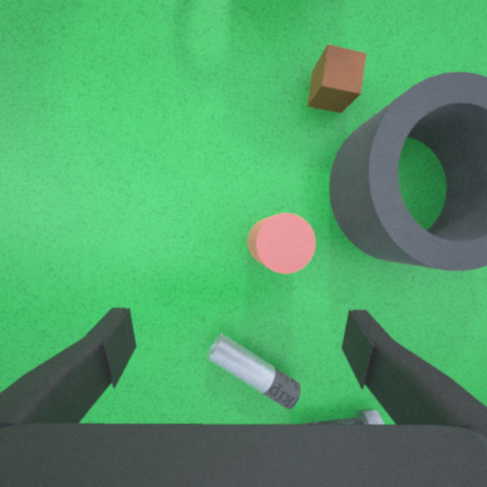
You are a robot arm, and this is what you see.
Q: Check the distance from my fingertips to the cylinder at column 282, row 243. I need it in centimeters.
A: 5.1 centimeters
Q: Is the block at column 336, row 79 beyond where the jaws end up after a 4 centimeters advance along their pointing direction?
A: yes
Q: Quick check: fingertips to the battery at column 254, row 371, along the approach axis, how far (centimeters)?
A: 2.8 centimeters
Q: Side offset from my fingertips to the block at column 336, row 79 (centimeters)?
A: right by 5.9 centimeters
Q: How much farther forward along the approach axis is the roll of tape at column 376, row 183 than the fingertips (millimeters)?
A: 43 millimeters
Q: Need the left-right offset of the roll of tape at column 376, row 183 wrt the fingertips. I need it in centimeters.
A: right by 7.2 centimeters
